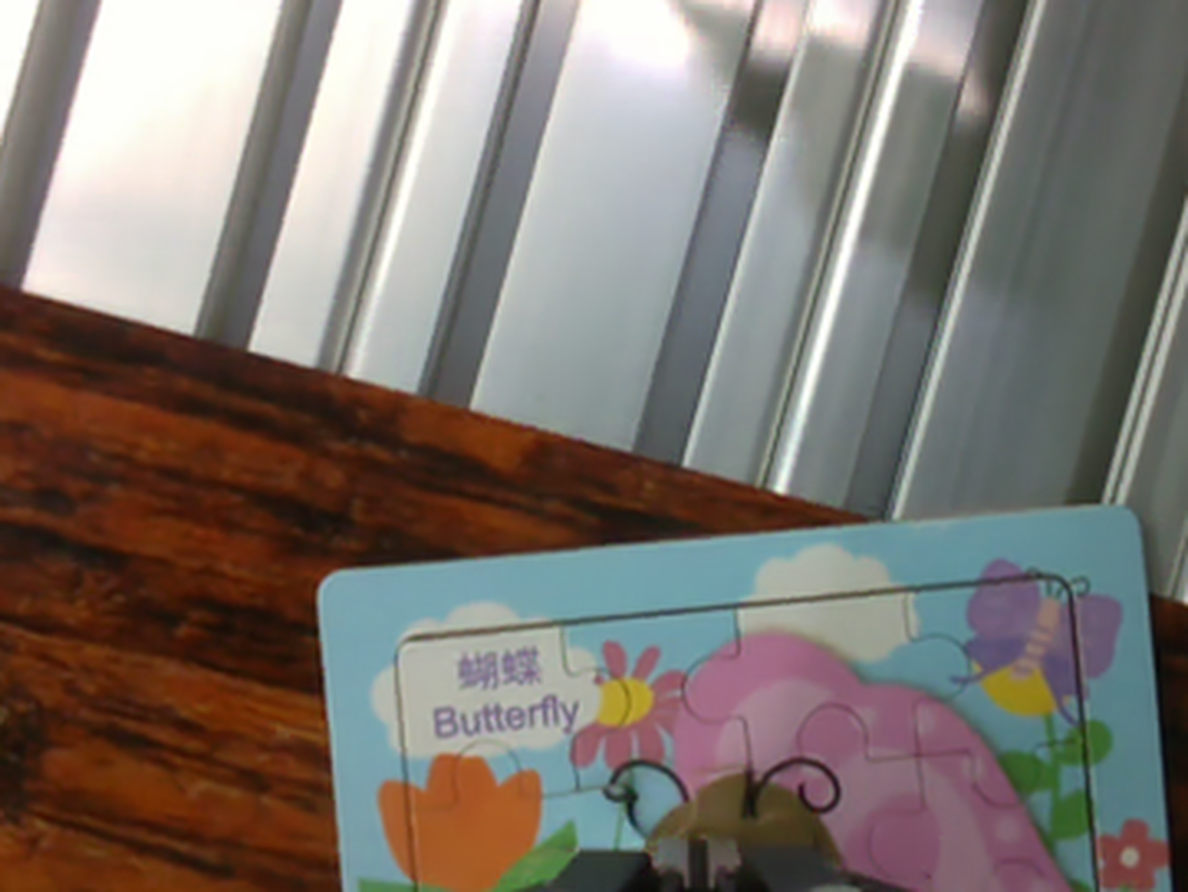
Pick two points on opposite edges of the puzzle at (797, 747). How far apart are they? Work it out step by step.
Actual size ≈ 14.7 cm
Opposite edges: (337, 784), (1154, 720)
Apparent size = √((1154 - 337)² + (784 - 720)²) = 820 px
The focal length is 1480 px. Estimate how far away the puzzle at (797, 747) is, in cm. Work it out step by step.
Distance from the camera = focal length · actual size / apparent size = 1480 · 14.7 / 820 = 26.5 cm
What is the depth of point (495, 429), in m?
0.267
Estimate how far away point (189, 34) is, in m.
0.263
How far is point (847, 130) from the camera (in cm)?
27.2
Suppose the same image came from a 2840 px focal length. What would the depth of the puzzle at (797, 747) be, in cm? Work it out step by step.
Distance from the camera = focal length · actual size / apparent size = 2840 · 14.7 / 820 = 50.9 cm
